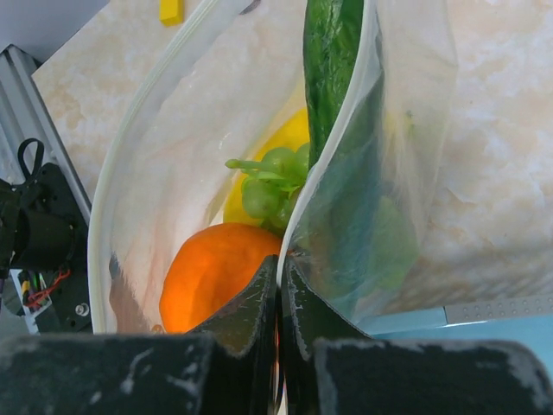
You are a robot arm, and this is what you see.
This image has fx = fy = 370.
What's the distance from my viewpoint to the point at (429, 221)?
About 30.8 cm

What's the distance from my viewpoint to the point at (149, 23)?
About 45.7 cm

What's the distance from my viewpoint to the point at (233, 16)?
About 41.0 cm

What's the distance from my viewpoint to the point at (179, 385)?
About 3.1 cm

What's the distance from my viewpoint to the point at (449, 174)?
About 30.9 cm

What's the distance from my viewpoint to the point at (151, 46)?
About 44.8 cm

